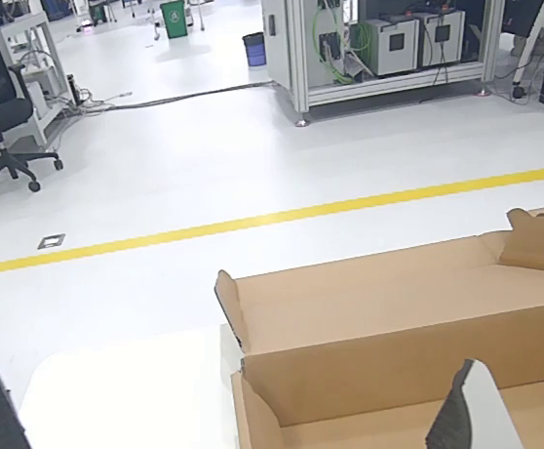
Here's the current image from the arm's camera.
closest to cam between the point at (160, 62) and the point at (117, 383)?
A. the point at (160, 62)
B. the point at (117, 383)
B
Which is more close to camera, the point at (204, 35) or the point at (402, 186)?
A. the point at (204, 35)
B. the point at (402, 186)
B
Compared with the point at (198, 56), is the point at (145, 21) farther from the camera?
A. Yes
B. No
A
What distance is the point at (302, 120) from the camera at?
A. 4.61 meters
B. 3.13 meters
B
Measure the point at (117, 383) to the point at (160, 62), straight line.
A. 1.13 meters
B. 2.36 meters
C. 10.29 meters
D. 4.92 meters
D
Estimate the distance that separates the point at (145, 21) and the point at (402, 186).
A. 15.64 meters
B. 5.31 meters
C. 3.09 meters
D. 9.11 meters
B
